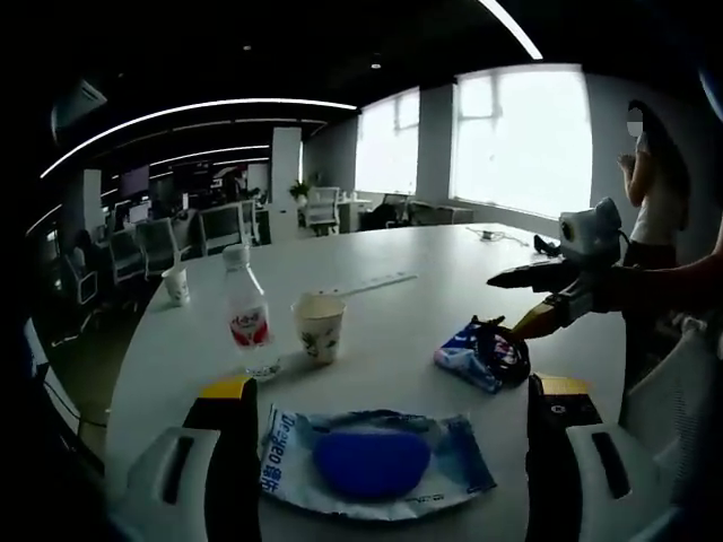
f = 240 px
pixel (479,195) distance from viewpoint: 2.52 metres
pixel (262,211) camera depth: 2.61 metres
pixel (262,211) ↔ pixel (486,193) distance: 2.68 metres
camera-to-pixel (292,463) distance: 0.16 metres
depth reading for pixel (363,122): 3.90 metres
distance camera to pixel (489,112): 2.09 metres
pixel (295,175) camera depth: 4.97 metres
